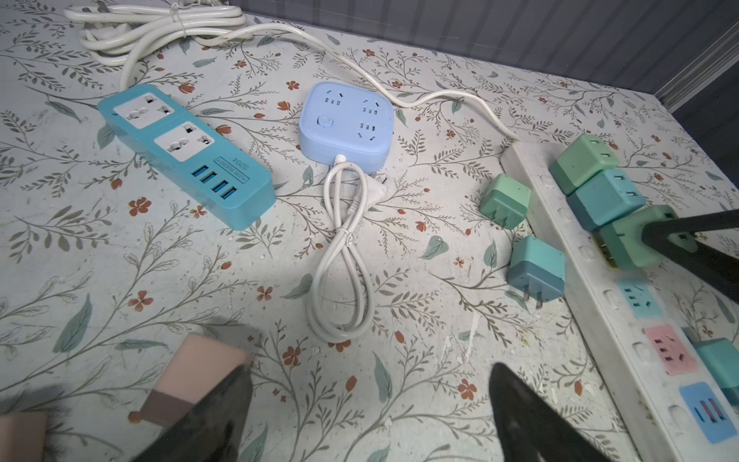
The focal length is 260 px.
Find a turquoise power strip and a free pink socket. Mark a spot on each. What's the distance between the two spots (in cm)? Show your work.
Turquoise power strip: at (206, 166), depth ~ 21.4 cm
Free pink socket: at (666, 335), depth ~ 22.3 cm
Difference across the image ~ 41.3 cm
Depth difference = 22.3 - 21.4 = 0.9 cm
Total distance = sqrt(difference across the image**2 + depth difference**2) = sqrt(41.3**2 + 0.9**2) = 41.3 cm
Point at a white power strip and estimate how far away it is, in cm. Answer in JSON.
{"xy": [671, 437], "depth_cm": 18.3}
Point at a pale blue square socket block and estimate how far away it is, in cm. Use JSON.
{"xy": [609, 196], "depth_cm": 24.0}
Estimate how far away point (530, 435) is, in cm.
7.1
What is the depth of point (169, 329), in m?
0.182
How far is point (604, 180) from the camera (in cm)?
24.3
